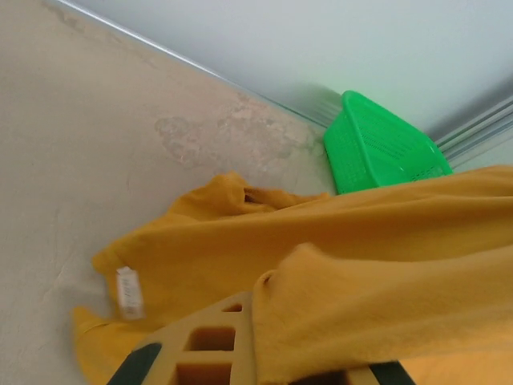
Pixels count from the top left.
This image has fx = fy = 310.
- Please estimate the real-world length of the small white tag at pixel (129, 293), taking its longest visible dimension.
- It's about 4.5 cm long.
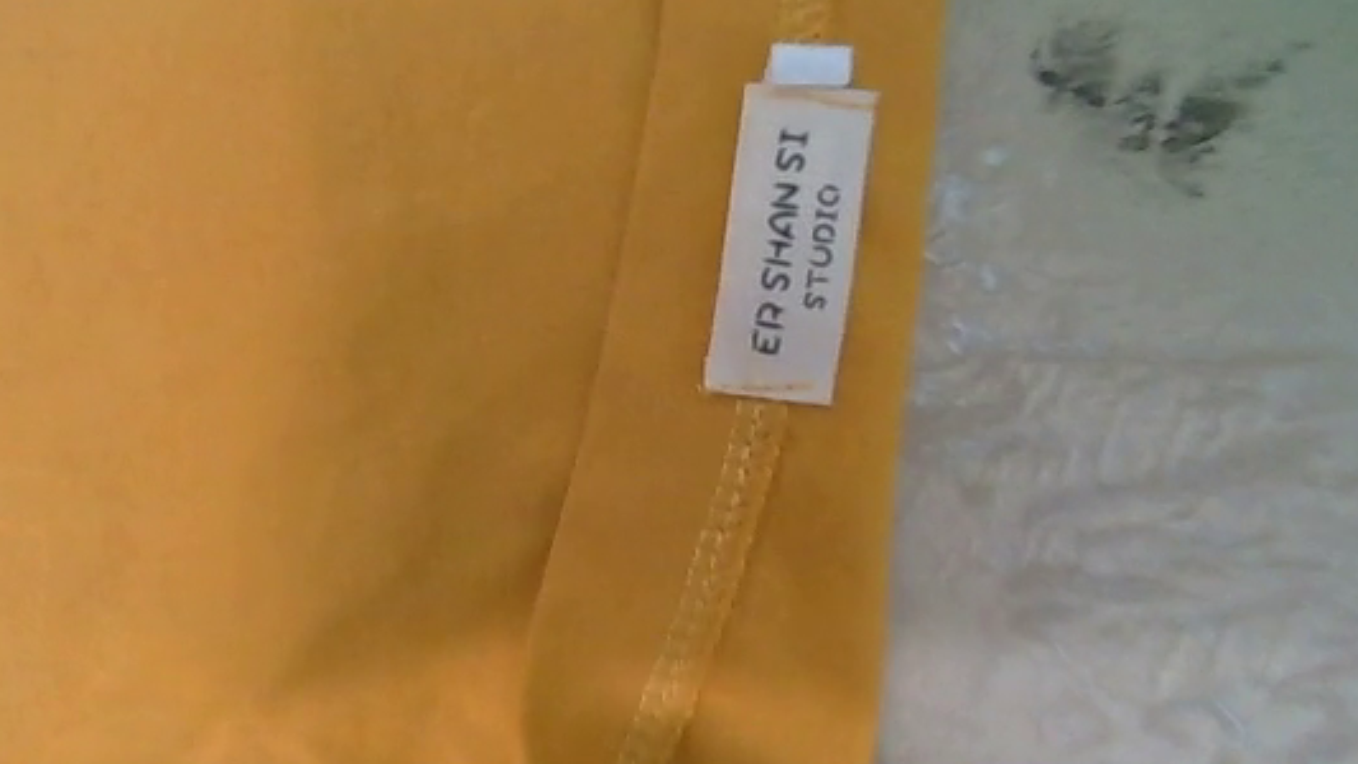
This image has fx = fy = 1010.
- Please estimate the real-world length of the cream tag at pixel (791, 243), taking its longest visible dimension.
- It's about 4.7 cm long.
